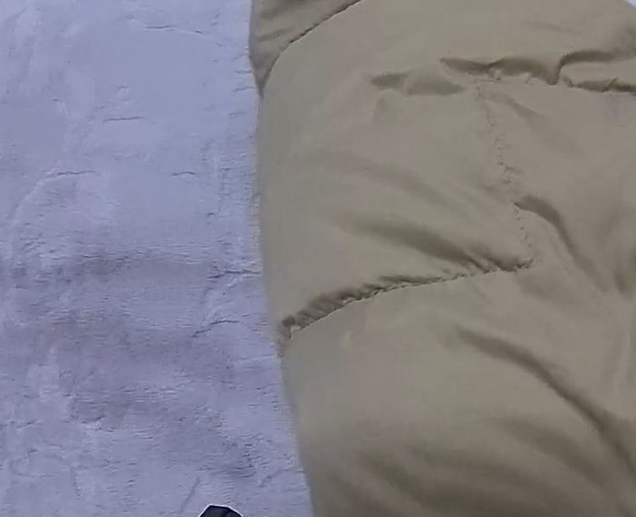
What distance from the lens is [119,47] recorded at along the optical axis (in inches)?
10.56

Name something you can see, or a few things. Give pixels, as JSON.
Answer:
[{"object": "beige puffer jacket", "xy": [551, 284]}]

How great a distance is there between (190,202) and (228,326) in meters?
0.059

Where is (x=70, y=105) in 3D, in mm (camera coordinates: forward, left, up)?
(255, 134, 83)

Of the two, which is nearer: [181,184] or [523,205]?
[523,205]

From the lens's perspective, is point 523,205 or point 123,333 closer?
point 523,205

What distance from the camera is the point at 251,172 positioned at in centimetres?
24.1

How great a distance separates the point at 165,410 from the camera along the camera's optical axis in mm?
201

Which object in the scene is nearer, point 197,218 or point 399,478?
point 399,478

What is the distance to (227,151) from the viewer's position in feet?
0.800

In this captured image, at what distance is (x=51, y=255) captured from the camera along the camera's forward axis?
0.225 meters

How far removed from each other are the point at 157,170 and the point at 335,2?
0.358ft

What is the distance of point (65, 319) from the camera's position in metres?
0.215

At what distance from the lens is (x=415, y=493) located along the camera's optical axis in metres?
0.100

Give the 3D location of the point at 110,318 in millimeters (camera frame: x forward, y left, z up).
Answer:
(216, 89, -21)

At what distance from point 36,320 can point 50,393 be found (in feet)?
0.107

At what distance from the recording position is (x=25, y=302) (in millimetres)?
217

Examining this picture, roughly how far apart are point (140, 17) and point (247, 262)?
16.7 cm
